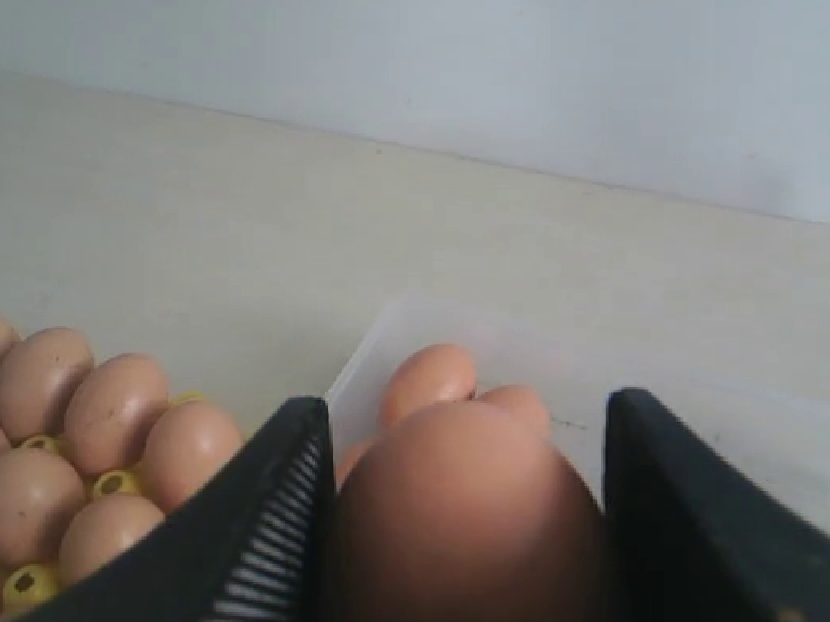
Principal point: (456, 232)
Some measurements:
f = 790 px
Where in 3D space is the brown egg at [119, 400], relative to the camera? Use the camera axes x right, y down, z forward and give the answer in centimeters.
[-15.0, 7.5, 35.4]

